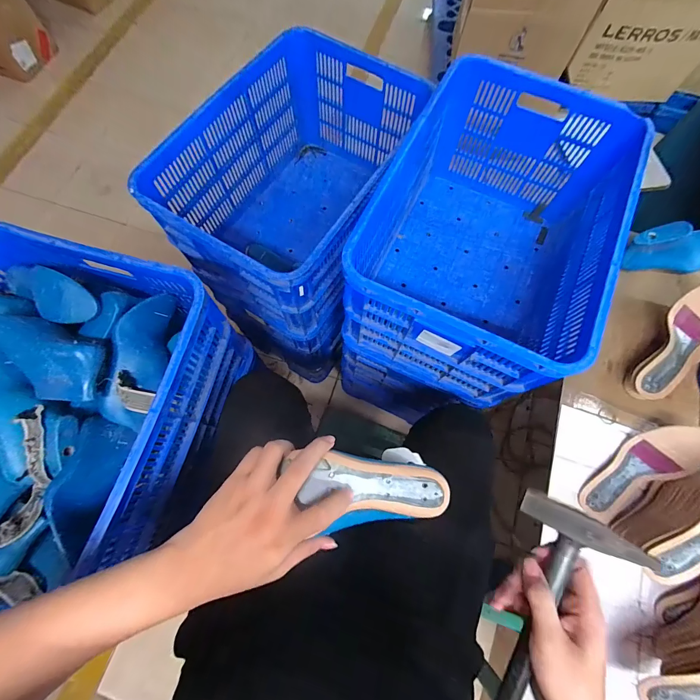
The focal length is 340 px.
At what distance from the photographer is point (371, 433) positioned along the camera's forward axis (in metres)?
1.280

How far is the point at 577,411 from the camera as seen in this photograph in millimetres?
613

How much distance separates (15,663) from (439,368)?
679 mm

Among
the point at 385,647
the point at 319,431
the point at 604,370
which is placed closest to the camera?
the point at 385,647

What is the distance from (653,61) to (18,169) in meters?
3.374

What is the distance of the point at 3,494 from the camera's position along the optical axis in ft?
1.648

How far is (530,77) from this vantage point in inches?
27.65

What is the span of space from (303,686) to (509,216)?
3.579 feet

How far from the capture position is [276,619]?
42.1cm

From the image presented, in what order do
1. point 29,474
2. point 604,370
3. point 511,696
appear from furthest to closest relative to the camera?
point 604,370 > point 29,474 > point 511,696

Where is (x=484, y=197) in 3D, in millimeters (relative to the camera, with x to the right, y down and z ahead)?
(394, -444, 979)

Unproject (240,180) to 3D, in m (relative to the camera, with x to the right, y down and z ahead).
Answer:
(-0.309, -0.479, 0.949)

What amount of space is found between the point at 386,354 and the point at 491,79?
646 mm

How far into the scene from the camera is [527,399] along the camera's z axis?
143.8 cm

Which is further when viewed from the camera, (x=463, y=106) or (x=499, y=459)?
(x=499, y=459)

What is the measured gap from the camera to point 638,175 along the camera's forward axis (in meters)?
0.619

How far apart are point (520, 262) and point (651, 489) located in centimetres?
60.3

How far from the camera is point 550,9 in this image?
1281 mm

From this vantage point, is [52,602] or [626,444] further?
[626,444]

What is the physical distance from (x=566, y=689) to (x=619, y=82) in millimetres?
2633

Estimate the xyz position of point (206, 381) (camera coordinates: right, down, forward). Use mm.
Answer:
(-269, 59, 628)

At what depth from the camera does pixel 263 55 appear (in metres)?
0.801
